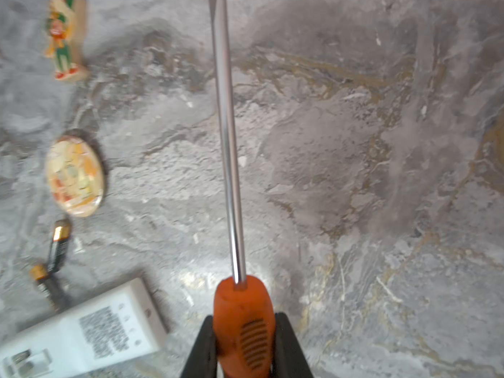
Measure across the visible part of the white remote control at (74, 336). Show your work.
Real size: about 4.7 cm
Opposite edges: (63, 312), (90, 370)
Apparent size = sqrt((90 - 63)^2 + (370 - 312)^2) = 64 px
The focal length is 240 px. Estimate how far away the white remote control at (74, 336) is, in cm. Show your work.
Distance from the camera = focal length * real size / apparent size = 240 * 4.7 / 64 = 17.6 cm
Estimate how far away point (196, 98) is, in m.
0.146
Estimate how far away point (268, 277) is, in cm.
15.0
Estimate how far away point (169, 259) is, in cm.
17.1
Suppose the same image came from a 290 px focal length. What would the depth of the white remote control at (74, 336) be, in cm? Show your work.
Distance from the camera = focal length * real size / apparent size = 290 * 4.7 / 64 = 21.3 cm
